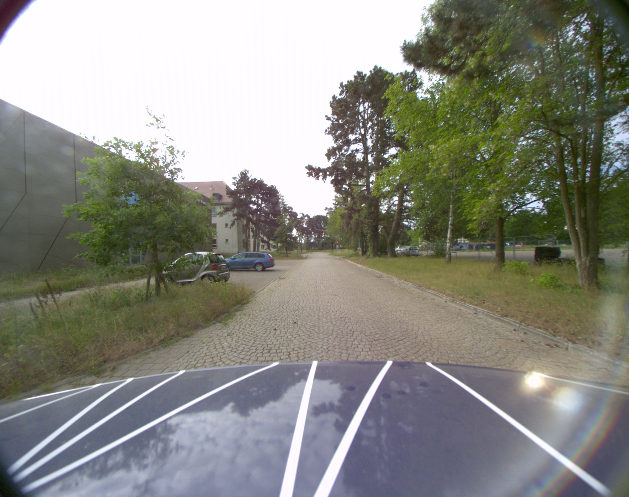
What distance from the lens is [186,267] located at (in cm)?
674

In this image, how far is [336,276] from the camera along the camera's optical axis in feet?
42.7

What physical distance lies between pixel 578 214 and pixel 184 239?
10.3 m

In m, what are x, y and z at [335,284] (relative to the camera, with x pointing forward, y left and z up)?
(10.21, -0.93, -1.55)

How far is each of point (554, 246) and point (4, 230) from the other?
101 feet

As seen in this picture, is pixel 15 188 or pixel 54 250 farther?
pixel 54 250

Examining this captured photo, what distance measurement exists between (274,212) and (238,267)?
29.9 m

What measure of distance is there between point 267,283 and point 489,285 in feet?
31.4

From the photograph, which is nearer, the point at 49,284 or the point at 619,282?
the point at 619,282

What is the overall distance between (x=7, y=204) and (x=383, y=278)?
70.4 ft

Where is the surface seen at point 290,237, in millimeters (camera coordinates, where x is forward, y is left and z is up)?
(38831, 4386, 2299)

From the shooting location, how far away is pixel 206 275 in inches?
343

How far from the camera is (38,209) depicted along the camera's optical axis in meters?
13.8

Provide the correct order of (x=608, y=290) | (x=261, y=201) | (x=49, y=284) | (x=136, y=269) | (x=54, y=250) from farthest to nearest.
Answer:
(x=261, y=201)
(x=54, y=250)
(x=136, y=269)
(x=49, y=284)
(x=608, y=290)

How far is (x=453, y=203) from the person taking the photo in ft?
43.7

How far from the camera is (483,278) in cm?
832

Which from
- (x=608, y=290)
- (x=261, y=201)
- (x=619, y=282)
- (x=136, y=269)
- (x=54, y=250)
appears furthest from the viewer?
(x=261, y=201)

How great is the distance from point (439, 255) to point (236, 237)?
40044 mm

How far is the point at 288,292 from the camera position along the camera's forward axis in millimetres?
9090

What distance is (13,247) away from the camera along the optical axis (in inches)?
495

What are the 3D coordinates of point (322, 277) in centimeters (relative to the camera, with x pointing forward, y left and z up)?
(1299, -40, -155)

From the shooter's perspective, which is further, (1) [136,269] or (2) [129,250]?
(1) [136,269]

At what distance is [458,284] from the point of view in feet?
26.4
